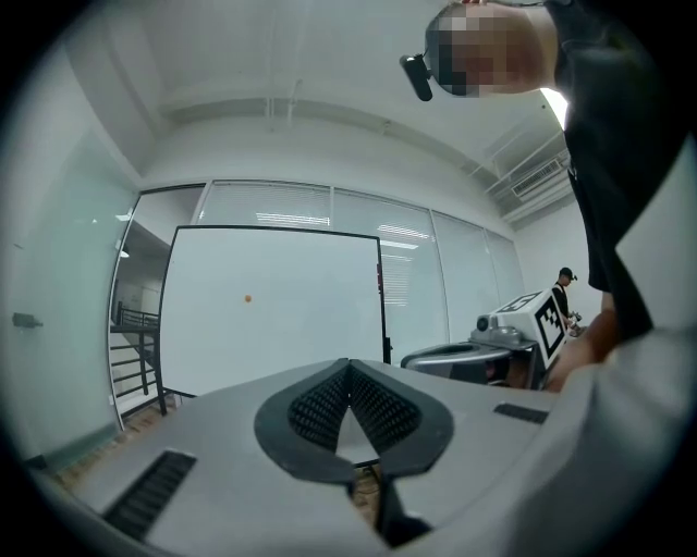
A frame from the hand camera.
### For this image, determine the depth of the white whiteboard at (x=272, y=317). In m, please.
0.72

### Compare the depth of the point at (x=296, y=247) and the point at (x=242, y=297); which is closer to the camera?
point at (x=242, y=297)

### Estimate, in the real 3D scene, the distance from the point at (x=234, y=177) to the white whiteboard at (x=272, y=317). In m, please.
1.30

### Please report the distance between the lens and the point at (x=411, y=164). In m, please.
1.76

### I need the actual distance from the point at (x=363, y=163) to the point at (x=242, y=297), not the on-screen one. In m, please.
1.69

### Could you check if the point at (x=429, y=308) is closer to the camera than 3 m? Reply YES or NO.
YES

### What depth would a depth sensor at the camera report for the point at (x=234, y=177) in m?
1.13

